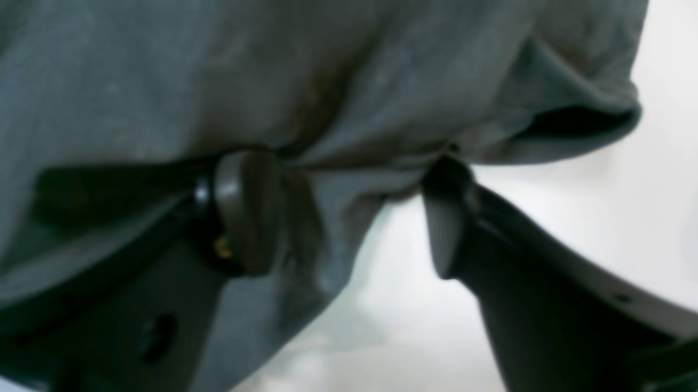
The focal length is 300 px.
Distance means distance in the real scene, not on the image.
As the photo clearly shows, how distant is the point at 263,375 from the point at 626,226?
0.184m

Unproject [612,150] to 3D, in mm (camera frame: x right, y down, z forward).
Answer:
(103, -18, 116)

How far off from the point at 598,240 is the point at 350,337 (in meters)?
0.120

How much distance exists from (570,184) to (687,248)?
0.221 feet

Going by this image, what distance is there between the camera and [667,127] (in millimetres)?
113

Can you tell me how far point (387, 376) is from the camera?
6.13 inches

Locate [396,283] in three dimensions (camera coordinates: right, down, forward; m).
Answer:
(0.021, 0.040, 0.137)

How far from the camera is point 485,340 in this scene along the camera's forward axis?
0.483 ft

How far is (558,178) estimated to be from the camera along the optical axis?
12.0 cm

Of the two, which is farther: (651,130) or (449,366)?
(449,366)

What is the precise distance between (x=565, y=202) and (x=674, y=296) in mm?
79

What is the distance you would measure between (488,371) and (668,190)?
0.116 metres

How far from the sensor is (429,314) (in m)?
0.142

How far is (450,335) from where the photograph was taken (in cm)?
14.6

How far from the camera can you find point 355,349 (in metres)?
0.149

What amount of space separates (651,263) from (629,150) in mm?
57

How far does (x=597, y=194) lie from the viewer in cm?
12.2

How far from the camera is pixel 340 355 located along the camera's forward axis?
0.493 ft

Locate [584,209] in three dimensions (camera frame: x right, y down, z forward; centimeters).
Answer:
(9.8, 0.5, 12.4)
